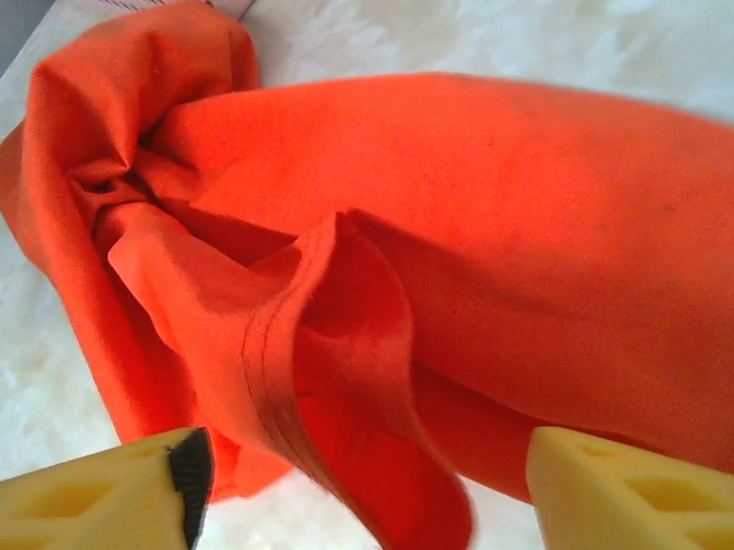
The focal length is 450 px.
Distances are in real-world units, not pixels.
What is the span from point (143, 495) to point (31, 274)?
298mm

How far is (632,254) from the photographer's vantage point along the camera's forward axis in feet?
0.43

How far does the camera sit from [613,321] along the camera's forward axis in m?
0.13

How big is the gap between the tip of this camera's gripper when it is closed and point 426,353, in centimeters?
5.9

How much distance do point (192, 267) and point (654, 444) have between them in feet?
0.48

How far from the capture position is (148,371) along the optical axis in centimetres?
19.1

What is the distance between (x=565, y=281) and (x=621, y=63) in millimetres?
120

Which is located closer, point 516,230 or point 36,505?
point 36,505

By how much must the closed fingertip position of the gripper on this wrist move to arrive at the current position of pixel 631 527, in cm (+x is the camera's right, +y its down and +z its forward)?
(3.4, -0.2, -3.4)

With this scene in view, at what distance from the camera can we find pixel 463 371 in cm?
14.3

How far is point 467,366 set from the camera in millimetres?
142

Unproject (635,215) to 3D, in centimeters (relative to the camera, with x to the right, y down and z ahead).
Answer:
(7.9, -1.9, 13.2)

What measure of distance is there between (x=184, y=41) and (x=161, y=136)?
45 mm

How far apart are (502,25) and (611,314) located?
0.536 feet

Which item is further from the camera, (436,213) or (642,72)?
(642,72)

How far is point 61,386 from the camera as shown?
0.819ft

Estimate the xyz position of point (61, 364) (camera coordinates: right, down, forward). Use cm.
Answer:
(-17.5, 4.9, 25.6)

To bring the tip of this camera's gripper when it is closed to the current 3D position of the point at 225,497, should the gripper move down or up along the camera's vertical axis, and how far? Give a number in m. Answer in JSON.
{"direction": "down", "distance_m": 0.051}

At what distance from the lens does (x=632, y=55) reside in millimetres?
190

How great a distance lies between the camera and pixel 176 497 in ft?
0.26

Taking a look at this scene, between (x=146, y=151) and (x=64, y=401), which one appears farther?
(x=64, y=401)

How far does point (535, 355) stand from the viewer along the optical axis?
135mm

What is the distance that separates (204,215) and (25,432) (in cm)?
17.5

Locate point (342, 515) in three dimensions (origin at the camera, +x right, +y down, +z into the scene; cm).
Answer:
(-0.9, 9.0, 17.1)

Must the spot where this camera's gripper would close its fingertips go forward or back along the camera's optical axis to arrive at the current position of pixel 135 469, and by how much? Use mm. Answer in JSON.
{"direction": "back", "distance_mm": 21}

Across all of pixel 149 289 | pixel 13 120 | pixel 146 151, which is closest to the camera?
pixel 149 289

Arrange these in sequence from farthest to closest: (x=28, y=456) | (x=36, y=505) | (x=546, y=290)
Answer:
(x=28, y=456) → (x=546, y=290) → (x=36, y=505)
